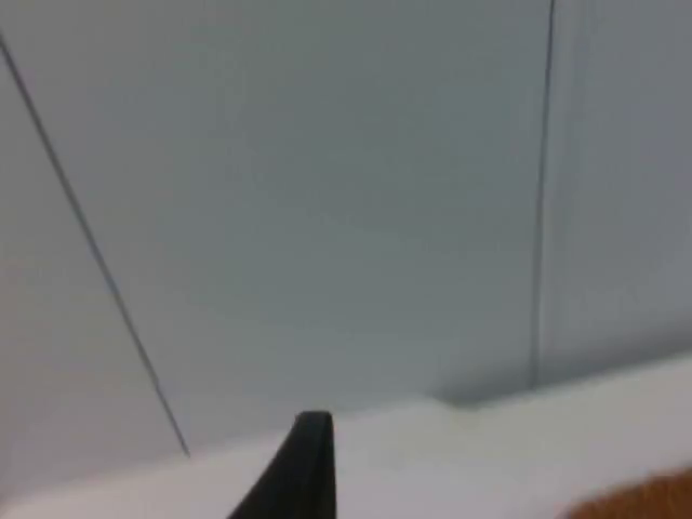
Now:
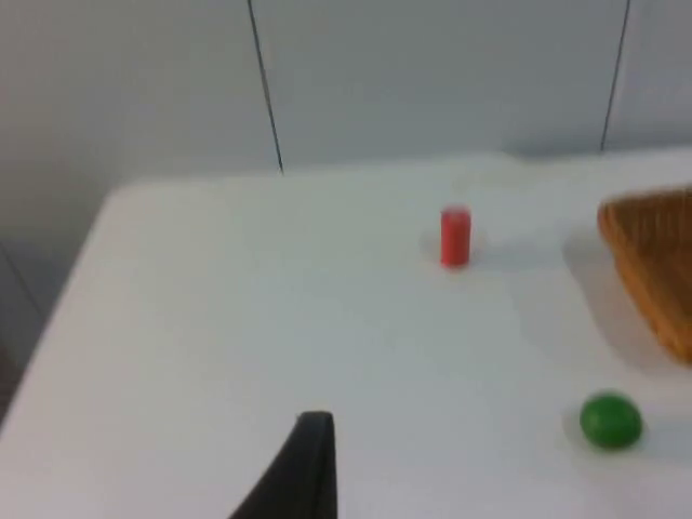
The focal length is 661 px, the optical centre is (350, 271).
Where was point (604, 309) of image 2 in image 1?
out of view
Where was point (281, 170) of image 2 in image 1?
[186, 453]
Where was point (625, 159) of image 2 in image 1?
[562, 399]
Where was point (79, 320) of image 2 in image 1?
out of view
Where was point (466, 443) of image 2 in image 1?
out of view
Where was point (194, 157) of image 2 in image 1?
[80, 459]
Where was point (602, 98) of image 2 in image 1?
[528, 337]
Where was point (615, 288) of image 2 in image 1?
out of view
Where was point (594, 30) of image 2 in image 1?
[510, 281]
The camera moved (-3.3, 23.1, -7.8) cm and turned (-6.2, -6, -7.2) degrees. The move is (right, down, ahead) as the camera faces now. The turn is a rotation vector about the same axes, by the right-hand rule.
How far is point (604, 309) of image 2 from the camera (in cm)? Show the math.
In image 1: out of view, so can't triangulate
Depth ≈ 60.6 cm
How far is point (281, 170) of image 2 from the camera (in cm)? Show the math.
In image 1: (186, 453)
Lens distortion: small
Corrected for the turn = (186, 453) rotated by (6.2, 6, 7.2) degrees = (244, 358)
Shift in y = 358 − 170 = 188 px
Pixels from centre = 358 − 271 = 87 px
Depth = (focal length × move down − pixels from centre × move ahead) / shift = (661 × 23.1 − 87 × (-7.8)) / 188 = (15269.1 − (-678.6)) / 188 = 15947.7 / 188 = 84.8 cm
